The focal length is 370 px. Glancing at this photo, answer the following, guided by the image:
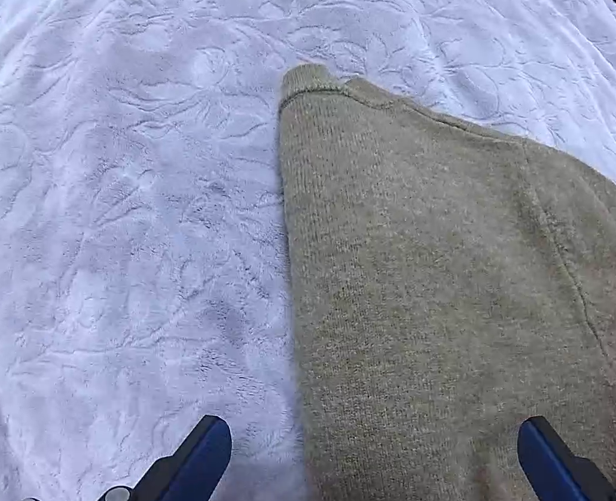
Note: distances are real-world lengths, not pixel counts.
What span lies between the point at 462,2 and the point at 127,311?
352mm

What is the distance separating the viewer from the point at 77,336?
0.155m

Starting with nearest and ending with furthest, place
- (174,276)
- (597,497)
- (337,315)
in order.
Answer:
1. (597,497)
2. (337,315)
3. (174,276)

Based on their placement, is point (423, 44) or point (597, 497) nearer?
point (597, 497)

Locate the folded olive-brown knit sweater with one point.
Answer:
(430, 338)

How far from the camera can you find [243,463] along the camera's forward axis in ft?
0.460

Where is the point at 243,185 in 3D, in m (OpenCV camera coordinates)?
(-0.034, -0.035, 0.192)

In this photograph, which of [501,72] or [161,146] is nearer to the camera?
[161,146]

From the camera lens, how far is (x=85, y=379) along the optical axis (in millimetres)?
148

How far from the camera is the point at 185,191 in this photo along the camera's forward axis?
0.185 meters

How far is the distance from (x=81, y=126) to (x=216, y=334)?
161mm

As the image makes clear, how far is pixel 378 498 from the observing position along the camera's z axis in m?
0.108

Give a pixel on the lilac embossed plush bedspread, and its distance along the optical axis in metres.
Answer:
(90, 206), 0.177 metres

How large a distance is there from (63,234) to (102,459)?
0.378 ft

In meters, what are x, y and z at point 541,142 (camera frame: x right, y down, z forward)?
(0.166, -0.088, 0.225)

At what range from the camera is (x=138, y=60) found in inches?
8.15

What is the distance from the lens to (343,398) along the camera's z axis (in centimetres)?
12.3

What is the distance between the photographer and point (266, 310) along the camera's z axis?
17.3 cm

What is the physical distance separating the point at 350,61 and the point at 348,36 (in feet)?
0.086
